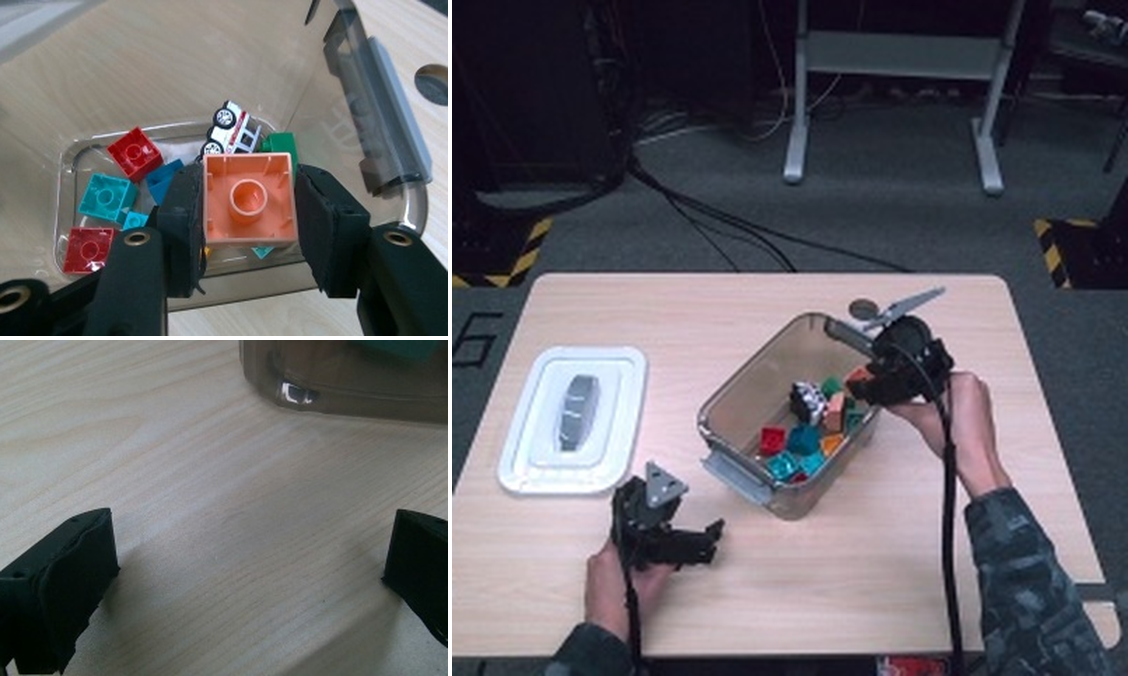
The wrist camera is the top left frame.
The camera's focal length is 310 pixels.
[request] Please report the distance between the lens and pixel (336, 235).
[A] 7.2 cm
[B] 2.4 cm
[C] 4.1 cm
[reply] [A] 7.2 cm
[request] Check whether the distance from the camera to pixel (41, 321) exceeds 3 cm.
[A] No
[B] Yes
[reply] [B] Yes
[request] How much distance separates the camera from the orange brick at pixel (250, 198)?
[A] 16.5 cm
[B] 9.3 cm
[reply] [B] 9.3 cm
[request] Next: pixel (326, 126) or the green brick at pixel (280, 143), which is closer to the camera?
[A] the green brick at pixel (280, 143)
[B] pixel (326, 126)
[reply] [B] pixel (326, 126)
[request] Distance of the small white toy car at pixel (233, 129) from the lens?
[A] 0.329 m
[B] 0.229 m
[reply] [B] 0.229 m
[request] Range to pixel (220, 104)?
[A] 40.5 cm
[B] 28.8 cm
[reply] [B] 28.8 cm
